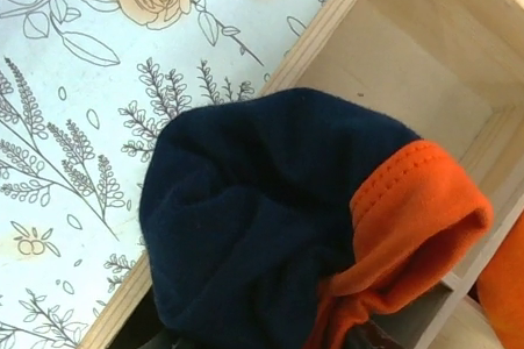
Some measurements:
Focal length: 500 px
1. How far are the pincers' tips from the navy fabric at pixel (262, 165)?
57mm
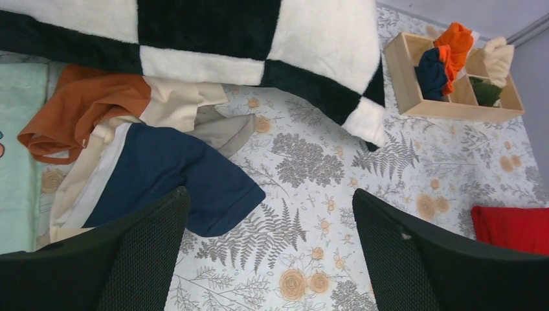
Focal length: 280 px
2. How far are the pincers' tips from the navy fabric at pixel (166, 160)?
221mm
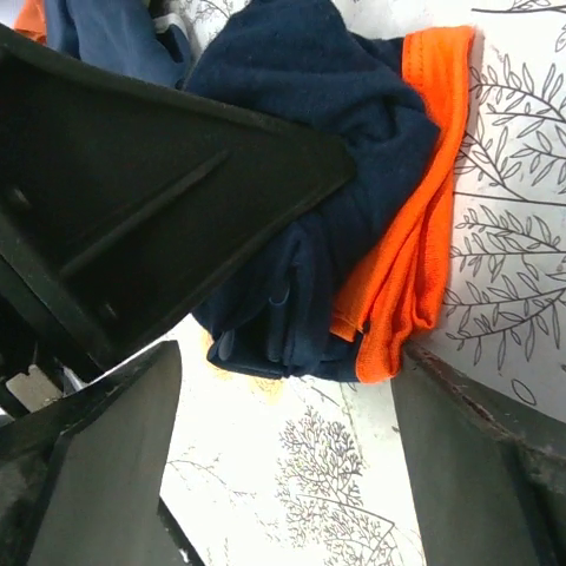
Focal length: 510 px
3. How far are the pincers' tips from the navy fabric at pixel (284, 65)?
77mm
